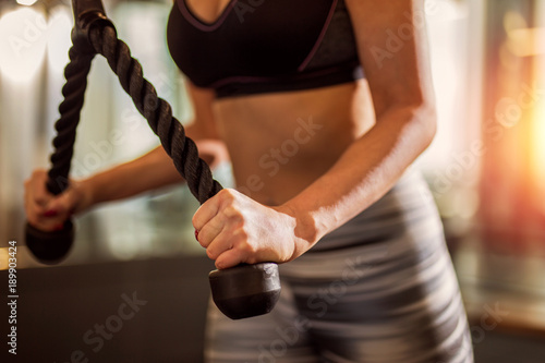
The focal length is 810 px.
Prompt: distance the thick black rope at 155,112 and the gray striped leggings at 360,295
Use inches.
Response: 14.8 in

Prompt: i need the depth for the gray striped leggings at 360,295
Use inches.
Response: 40.7 in

Prompt: Before I do anything, I need to know how wide the thick black rope at 155,112 is. Use inches.
Response: 1.1 in

